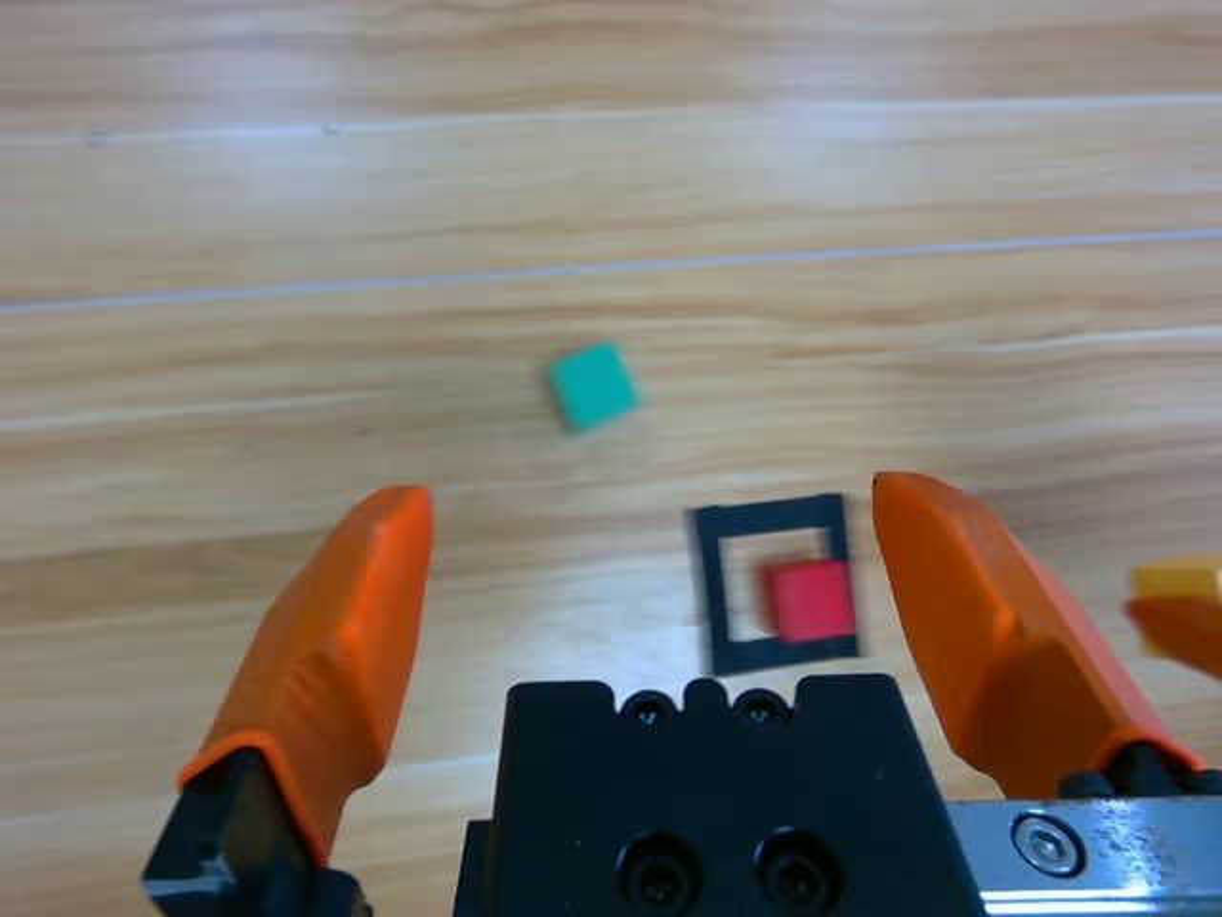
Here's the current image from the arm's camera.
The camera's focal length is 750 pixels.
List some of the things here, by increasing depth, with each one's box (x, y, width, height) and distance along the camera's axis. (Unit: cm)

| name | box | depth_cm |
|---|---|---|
| green cube | [550, 342, 90, 90] | 41.8 |
| red cube | [762, 560, 95, 82] | 42.3 |
| black square frame | [689, 495, 172, 181] | 46.0 |

